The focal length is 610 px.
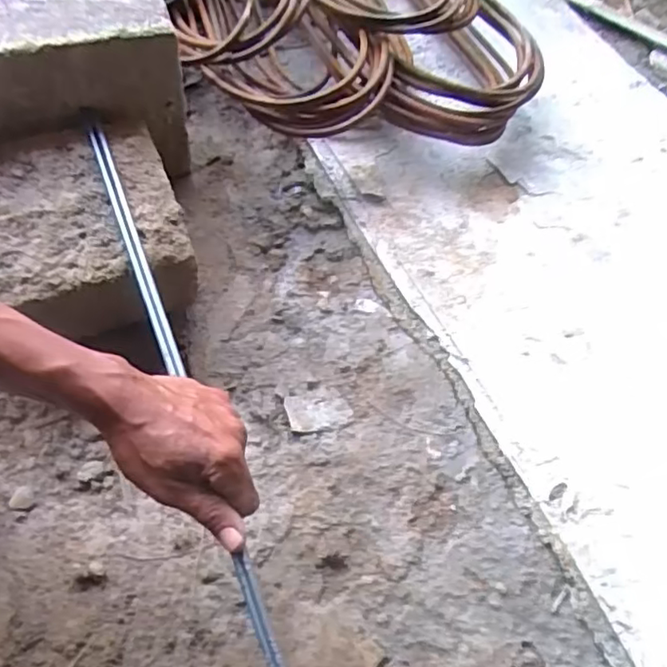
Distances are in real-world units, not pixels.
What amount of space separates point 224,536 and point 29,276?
0.967 ft

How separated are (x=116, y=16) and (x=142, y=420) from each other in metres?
0.42

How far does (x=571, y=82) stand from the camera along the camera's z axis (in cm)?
90.5

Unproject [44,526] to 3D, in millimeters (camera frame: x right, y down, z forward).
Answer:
(-260, 173, 550)

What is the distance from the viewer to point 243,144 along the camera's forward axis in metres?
0.81

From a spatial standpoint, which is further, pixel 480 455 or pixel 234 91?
pixel 234 91

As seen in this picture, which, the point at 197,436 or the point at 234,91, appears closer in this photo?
the point at 197,436

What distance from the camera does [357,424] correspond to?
61.2 centimetres

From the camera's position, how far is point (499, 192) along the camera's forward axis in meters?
0.78

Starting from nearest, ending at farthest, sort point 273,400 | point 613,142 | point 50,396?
point 50,396 → point 273,400 → point 613,142

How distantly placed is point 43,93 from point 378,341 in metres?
0.43

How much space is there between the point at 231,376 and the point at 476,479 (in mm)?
265

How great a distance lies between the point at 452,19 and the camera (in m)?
0.75

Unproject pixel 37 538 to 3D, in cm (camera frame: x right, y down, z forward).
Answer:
(-26.3, 18.1, 54.2)

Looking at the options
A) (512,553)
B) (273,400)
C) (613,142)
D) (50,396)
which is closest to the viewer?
(50,396)

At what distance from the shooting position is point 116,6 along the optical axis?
1.979ft

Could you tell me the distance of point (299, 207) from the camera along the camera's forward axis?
760 mm

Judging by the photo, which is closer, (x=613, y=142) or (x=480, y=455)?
(x=480, y=455)

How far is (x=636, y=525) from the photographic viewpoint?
58.3 cm

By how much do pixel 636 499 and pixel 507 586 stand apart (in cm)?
15.7

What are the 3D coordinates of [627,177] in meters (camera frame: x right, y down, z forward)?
(0.387, -0.206, 0.809)

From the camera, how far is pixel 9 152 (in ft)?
1.94

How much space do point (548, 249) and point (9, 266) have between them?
1.923 feet
